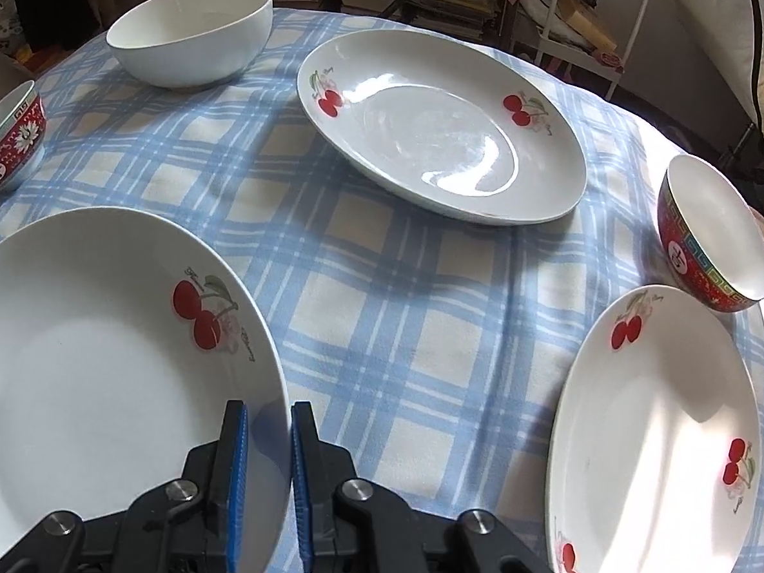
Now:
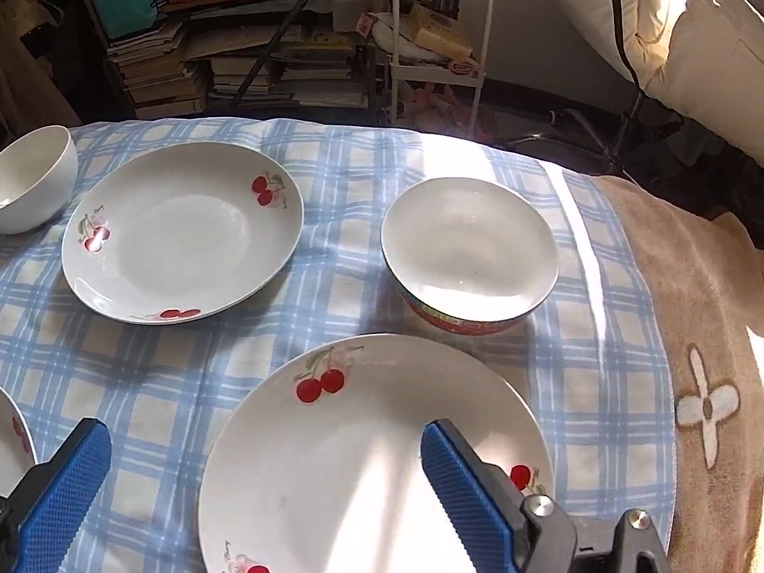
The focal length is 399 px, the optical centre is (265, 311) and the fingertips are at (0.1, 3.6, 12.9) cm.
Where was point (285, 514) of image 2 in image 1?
[588, 477]
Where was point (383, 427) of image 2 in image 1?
[661, 385]
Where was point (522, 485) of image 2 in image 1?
[738, 458]
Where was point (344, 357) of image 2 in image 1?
[648, 305]
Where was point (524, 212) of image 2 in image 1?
[741, 212]
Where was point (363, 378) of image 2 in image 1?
[653, 330]
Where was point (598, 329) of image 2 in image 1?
out of view
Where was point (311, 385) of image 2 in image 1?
[621, 329]
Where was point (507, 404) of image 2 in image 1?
[741, 382]
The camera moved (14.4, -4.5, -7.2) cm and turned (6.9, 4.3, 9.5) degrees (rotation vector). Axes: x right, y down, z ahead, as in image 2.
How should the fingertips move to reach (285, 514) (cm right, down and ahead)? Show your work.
In image 1: (588, 477)
Lens distortion: too large to triangulate
Estimated depth ≈ 20.3 cm
Right of the camera ≈ 1.1 cm
Down from the camera ≈ 11.4 cm
From the fingertips = (right, down, depth) − fingertips = (1.1, 11.4, 20.3) − (0.1, 3.6, 12.9) = (1.0, 7.8, 7.4) cm
Between the fingers? no
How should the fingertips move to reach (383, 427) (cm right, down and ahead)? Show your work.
In image 1: (661, 385)
Lens distortion: too large to triangulate
Estimated depth ≈ 21.9 cm
Right of the camera ≈ 6.9 cm
Down from the camera ≈ 6.7 cm
From the fingertips = (right, down, depth) − fingertips = (6.9, 6.7, 21.9) − (0.1, 3.6, 12.9) = (6.8, 3.1, 9.0) cm
Between the fingers? no
